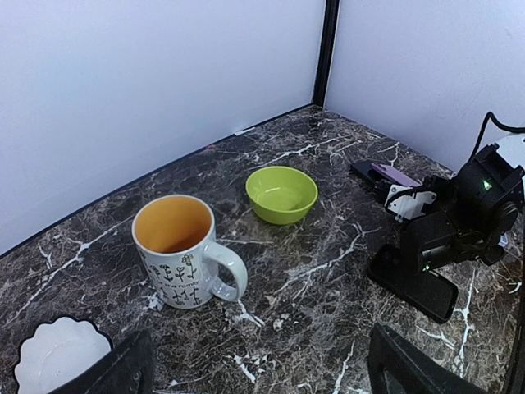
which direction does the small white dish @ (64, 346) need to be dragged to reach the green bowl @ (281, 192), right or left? Right.
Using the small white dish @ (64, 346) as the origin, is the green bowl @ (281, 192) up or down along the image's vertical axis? Up.
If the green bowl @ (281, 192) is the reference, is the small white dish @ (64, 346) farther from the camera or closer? Closer.
